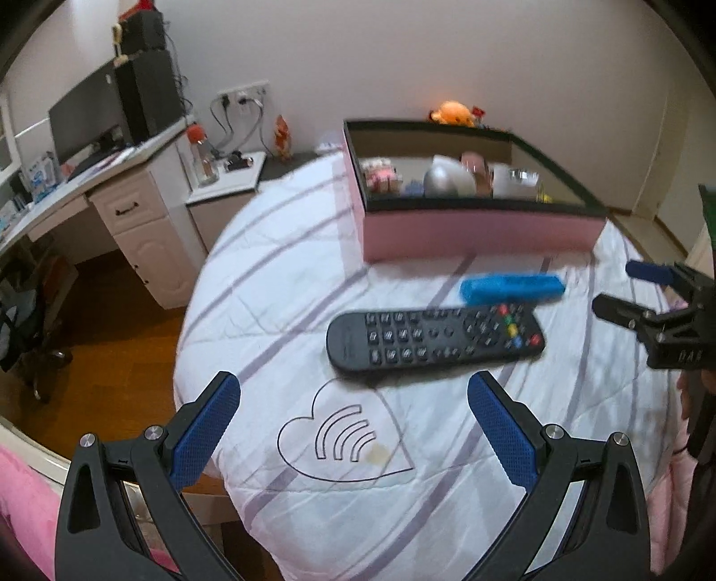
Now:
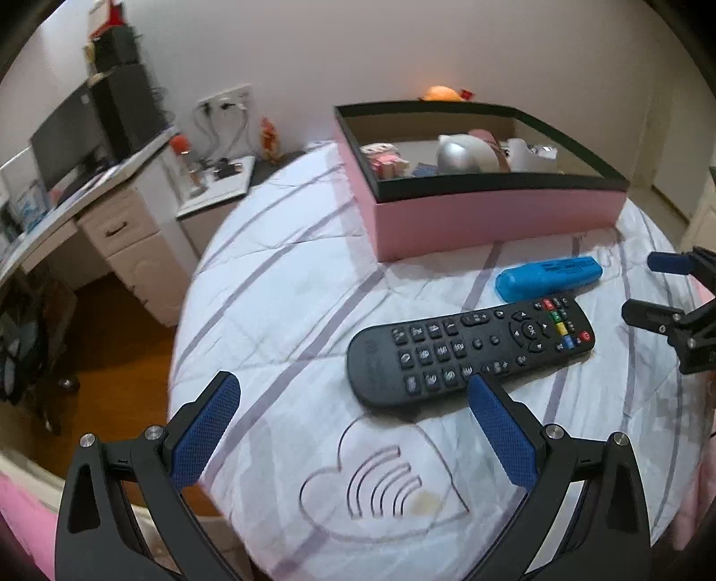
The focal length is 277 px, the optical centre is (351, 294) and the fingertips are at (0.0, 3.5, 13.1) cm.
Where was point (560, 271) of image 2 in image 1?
[521, 284]
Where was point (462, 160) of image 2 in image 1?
[443, 185]
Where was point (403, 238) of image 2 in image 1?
[386, 245]
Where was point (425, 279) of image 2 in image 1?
[400, 279]
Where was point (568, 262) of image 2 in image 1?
[532, 278]
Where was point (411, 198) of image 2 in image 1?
[394, 212]
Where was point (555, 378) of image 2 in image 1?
[501, 370]
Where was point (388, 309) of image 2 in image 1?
[365, 300]
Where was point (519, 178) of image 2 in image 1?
[491, 203]
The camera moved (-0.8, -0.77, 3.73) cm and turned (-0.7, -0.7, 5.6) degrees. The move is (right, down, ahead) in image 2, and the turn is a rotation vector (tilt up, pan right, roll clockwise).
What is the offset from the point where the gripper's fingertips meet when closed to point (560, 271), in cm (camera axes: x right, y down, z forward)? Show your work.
Match in image 1: (521, 284)
Lens distortion: too large to triangulate
Depth ≈ 14.8 cm
Right of the camera ≈ 14.2 cm
Down from the camera ≈ -1.6 cm
Offset = (right, down, depth) - fingertips = (14.2, -1.6, 14.8) - (0.0, 3.5, 13.1) = (14.2, -5.1, 1.7) cm
Between the fingers? no
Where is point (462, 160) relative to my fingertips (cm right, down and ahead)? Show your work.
Match in image 1: (443, 185)
Lens distortion: too large to triangulate
Depth ≈ 16.0 cm
Right of the camera ≈ 7.5 cm
Down from the camera ≈ -9.0 cm
Offset = (right, down, depth) - fingertips = (7.5, -9.0, 16.0) - (0.0, 3.5, 13.1) = (7.5, -12.5, 2.9) cm
Between the fingers? no
